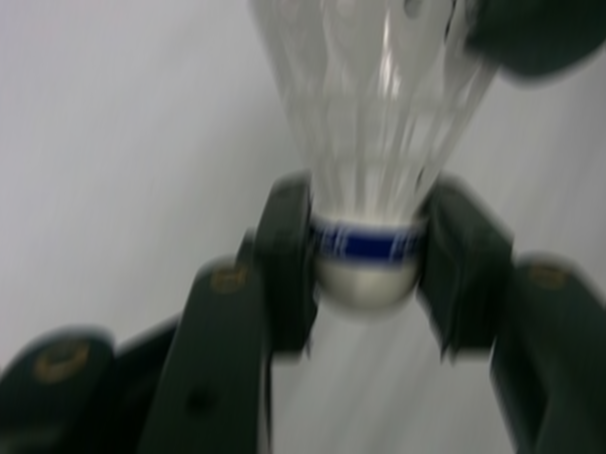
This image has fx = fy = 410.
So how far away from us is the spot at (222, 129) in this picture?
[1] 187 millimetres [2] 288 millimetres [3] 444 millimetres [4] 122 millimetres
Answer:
1
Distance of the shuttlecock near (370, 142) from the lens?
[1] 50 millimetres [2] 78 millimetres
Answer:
2
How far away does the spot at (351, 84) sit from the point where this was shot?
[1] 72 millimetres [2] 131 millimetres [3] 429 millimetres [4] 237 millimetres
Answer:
1
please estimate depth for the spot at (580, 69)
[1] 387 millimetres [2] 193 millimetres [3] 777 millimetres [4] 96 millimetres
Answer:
2
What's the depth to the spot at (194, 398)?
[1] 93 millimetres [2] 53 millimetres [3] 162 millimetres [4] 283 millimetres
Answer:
2
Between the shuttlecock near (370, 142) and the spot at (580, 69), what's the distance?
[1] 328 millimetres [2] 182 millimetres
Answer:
2
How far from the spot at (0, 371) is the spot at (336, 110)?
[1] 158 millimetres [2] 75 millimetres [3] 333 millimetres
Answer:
1
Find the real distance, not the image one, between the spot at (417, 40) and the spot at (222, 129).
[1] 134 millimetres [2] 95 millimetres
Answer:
1
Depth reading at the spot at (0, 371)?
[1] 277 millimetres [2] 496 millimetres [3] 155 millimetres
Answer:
3
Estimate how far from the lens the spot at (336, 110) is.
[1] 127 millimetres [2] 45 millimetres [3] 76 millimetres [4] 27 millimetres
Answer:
3
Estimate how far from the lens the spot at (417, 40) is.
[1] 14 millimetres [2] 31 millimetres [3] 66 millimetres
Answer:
3
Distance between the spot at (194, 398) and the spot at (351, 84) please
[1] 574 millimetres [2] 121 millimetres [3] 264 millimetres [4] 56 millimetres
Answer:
4
